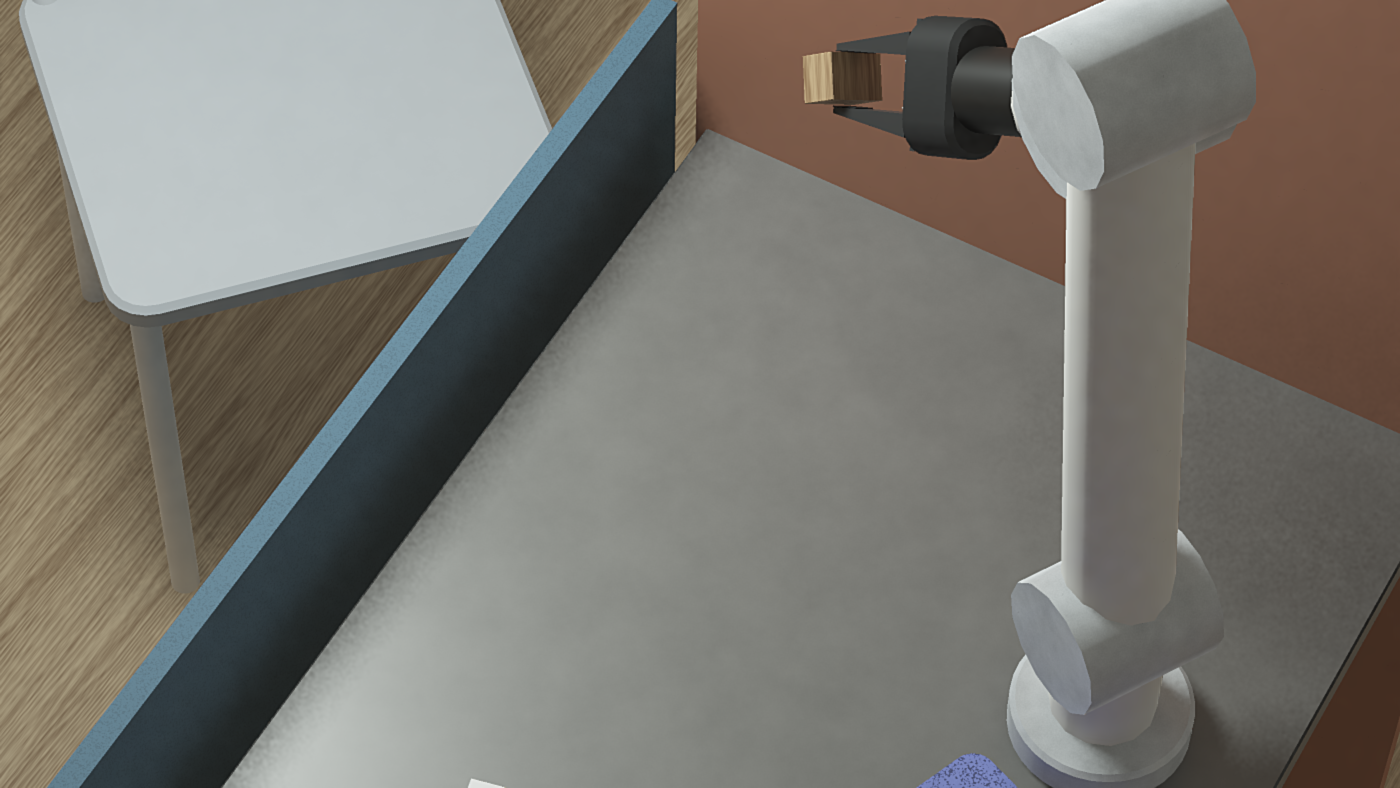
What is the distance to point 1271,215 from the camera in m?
3.177

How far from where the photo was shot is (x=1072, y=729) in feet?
10.081

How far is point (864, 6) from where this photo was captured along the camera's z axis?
324.5cm

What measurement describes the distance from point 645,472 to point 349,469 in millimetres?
244

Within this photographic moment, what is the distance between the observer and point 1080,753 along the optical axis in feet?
10.070

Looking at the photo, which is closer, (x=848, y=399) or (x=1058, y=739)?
(x=1058, y=739)

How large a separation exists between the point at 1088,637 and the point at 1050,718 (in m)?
0.162

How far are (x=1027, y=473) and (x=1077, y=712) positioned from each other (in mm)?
319

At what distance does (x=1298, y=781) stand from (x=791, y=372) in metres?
0.725

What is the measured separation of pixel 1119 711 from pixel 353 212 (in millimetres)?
1036

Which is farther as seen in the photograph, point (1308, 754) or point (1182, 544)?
point (1308, 754)

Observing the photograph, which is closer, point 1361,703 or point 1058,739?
point 1058,739

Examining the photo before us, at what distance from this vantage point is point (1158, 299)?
2714mm

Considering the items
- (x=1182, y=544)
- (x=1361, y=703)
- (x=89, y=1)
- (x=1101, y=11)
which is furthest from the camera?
(x=89, y=1)

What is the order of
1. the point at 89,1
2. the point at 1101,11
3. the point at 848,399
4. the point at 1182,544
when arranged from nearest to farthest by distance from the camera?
the point at 1101,11
the point at 1182,544
the point at 848,399
the point at 89,1

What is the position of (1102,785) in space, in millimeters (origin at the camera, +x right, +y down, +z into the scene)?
(299, 291, 3064)

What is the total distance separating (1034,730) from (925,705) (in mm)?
96

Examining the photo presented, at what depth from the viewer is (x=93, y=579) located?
4.070m

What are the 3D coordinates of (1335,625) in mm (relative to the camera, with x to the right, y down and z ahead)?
(490, 179, 3182)

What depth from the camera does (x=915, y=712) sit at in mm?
3130

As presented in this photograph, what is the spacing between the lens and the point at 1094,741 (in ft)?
10.078

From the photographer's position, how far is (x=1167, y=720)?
3.088 metres

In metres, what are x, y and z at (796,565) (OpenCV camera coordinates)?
(0.075, 0.133, 3.208)
